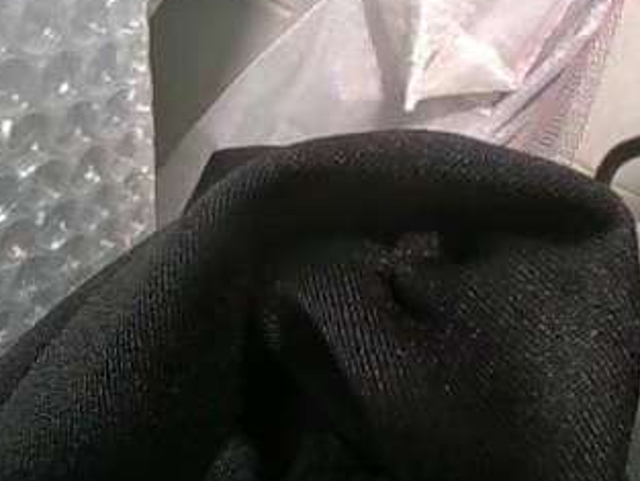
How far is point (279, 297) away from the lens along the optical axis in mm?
74

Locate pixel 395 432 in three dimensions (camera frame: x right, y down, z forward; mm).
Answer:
(6, 14, 63)

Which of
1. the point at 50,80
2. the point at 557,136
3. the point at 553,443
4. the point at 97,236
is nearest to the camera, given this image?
the point at 553,443

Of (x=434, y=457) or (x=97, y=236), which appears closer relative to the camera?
(x=434, y=457)

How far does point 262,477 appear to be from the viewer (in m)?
0.08

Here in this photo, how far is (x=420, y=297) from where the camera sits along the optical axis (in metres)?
0.07

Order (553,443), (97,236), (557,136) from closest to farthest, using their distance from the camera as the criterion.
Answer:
1. (553,443)
2. (97,236)
3. (557,136)

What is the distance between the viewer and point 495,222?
7.1 cm

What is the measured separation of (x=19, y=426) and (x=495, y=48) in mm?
410

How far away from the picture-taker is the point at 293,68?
1.552 feet

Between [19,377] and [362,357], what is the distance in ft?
0.11

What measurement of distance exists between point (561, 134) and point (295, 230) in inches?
17.78

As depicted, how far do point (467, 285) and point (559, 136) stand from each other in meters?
0.46

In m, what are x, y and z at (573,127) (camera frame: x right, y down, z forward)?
(0.153, -0.068, 0.492)

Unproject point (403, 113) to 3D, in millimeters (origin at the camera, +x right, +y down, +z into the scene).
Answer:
(48, -73, 475)

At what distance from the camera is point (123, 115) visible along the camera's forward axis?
0.462 feet

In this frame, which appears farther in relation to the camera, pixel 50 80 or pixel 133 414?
pixel 50 80

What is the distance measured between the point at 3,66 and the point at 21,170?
0.054ft

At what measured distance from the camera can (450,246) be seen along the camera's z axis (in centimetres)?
7.2

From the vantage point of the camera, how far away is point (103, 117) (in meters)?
0.13

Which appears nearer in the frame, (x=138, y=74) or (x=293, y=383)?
(x=293, y=383)

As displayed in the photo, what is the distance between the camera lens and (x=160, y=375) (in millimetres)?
72
